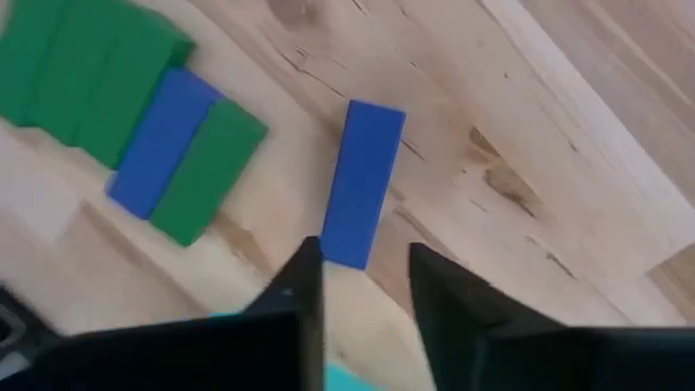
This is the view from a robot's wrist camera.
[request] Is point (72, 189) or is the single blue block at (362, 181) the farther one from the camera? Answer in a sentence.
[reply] Checking point (72, 189) against the single blue block at (362, 181), the farther from the camera turns out to be point (72, 189).
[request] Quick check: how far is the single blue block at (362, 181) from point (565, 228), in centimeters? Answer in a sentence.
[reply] As the crow flies, the single blue block at (362, 181) to point (565, 228) is 9.7 cm.
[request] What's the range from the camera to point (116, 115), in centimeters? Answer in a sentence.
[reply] Along the camera's viewing axis, point (116, 115) is 16.5 cm out.
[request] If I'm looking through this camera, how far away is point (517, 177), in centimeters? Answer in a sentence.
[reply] Relative to the camera, point (517, 177) sits at a depth of 15.9 cm.
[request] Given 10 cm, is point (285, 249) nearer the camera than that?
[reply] no
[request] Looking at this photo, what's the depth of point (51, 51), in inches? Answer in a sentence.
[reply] Relative to the camera, point (51, 51) sits at a depth of 6.3 in.
